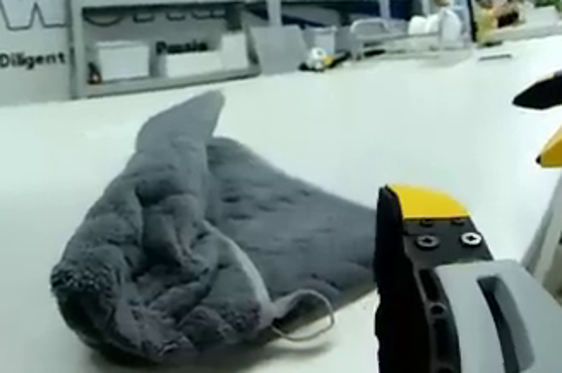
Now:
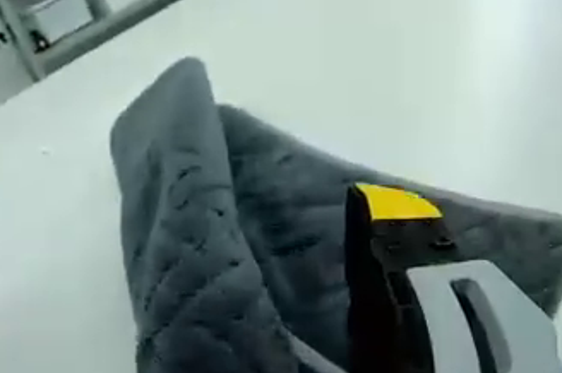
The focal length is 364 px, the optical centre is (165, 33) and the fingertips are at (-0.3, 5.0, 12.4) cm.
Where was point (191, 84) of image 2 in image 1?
[198, 109]
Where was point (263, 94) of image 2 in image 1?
[263, 142]
